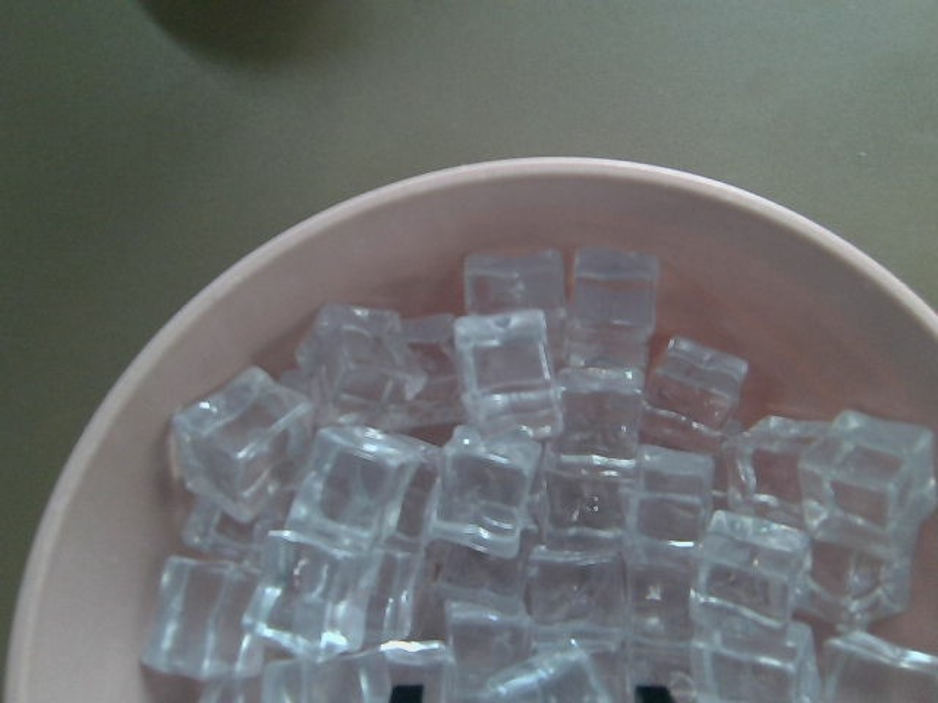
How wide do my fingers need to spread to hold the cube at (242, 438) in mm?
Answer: 31
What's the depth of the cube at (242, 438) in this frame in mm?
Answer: 148
